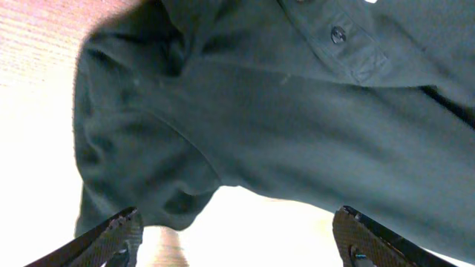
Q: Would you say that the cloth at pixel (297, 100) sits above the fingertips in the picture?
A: Yes
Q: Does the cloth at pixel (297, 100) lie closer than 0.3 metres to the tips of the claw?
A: Yes
